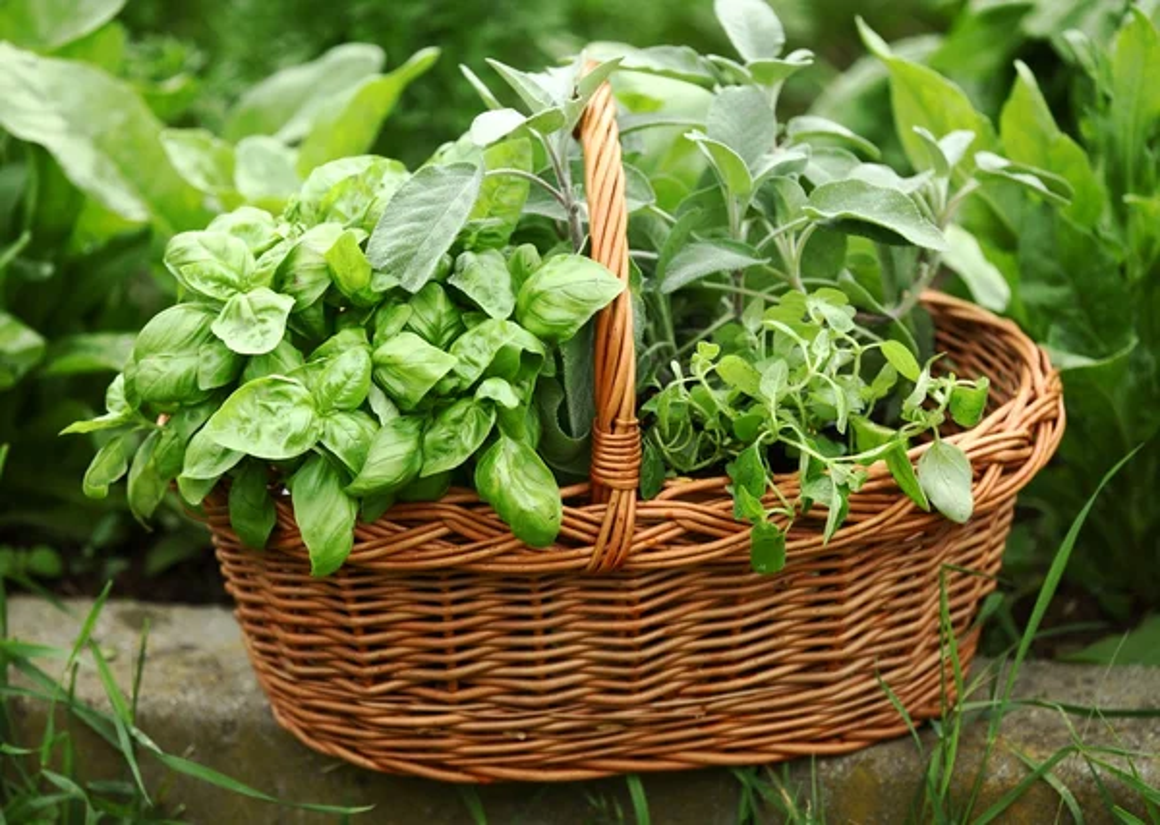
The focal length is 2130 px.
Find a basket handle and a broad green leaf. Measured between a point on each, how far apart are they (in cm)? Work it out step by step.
Basket handle: pixel (609, 337), depth ~ 85.2 cm
Broad green leaf: pixel (1048, 145), depth ~ 107.3 cm
Offset across the image ~ 24.7 cm
Depth offset = 107.3 - 85.2 = 22.1 cm
Total distance = sqrt(offset across the image**2 + depth offset**2) = sqrt(24.7**2 + 22.1**2) = 33.1 cm
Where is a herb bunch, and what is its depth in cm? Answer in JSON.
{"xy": [354, 354], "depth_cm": 85.9}
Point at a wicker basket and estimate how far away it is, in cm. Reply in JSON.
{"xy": [635, 596], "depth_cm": 88.3}
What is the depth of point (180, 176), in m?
1.18
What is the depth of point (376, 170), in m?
0.93
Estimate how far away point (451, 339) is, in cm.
87.4
